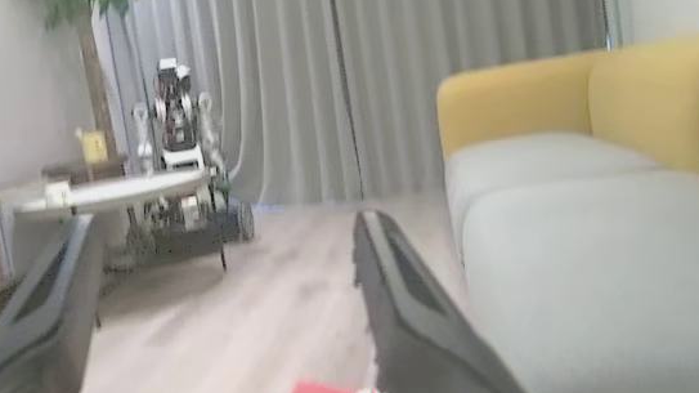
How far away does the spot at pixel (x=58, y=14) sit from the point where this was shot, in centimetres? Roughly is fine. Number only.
318
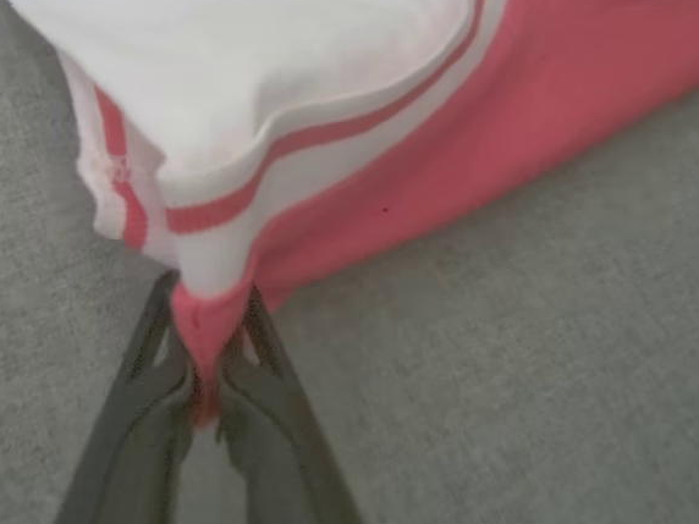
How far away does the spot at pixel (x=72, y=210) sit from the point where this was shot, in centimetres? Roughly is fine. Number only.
12
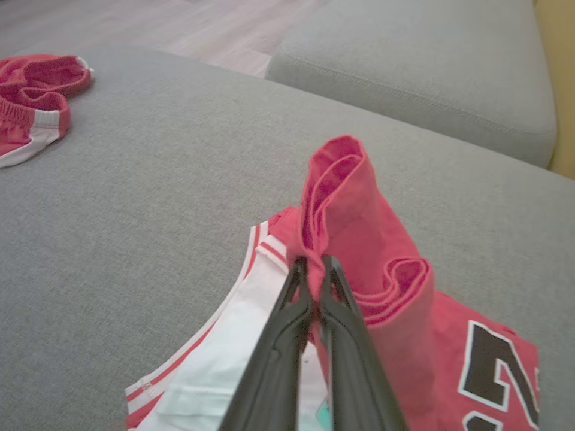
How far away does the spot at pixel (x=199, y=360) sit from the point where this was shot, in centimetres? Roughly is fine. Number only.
19
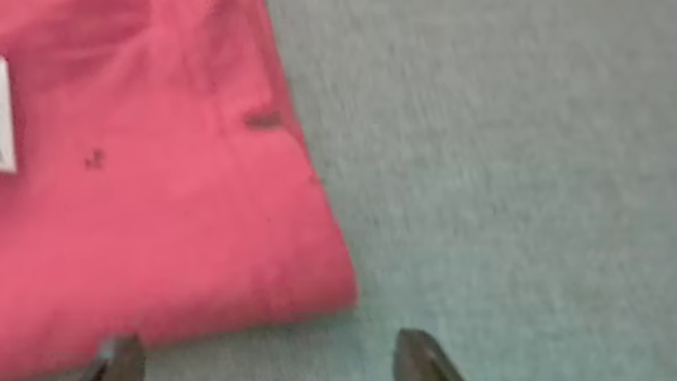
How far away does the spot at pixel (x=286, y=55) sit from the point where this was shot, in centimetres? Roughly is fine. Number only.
17
